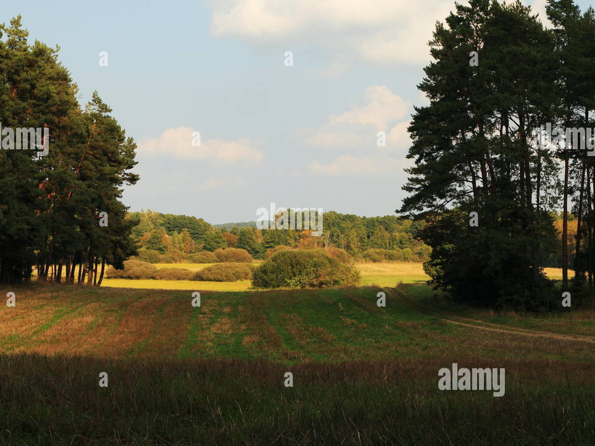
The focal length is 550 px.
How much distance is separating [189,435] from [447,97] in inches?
1611

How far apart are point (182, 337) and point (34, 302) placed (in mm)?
17219

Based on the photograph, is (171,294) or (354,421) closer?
(354,421)

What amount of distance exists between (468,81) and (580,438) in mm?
38251

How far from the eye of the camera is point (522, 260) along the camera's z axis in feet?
124

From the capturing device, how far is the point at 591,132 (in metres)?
39.5

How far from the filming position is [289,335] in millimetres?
30733

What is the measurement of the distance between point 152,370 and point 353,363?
4.68 m

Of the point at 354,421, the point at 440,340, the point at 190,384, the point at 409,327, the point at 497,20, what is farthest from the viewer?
the point at 497,20

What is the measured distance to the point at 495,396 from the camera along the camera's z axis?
6.98 m

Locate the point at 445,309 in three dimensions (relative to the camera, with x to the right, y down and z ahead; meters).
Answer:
(11.49, 6.76, 42.68)

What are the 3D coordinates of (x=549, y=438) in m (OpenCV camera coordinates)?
(2.54, 2.17, 5.51)

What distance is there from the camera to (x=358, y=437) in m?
5.18

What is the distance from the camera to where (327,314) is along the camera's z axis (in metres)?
40.7

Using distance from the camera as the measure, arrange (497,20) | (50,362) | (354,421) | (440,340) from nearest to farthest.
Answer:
(354,421) → (50,362) → (440,340) → (497,20)

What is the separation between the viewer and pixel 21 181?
39.1 metres

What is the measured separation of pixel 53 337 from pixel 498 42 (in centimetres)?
3568

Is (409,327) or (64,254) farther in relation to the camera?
(64,254)

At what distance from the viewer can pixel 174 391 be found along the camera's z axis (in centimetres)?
710

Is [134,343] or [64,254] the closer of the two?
[134,343]

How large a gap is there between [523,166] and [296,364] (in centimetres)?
3267

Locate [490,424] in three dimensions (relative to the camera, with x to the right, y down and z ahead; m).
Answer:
(2.08, 2.17, 5.87)

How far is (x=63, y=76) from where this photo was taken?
57.0m
